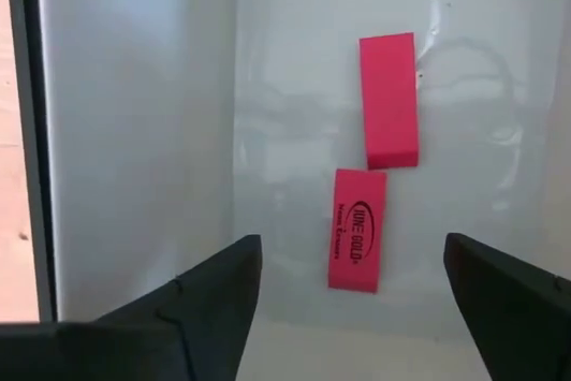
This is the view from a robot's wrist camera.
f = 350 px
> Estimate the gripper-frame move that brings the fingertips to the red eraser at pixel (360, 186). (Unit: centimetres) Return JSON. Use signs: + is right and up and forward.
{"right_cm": 0.4, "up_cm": 1.0, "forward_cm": 3.5}
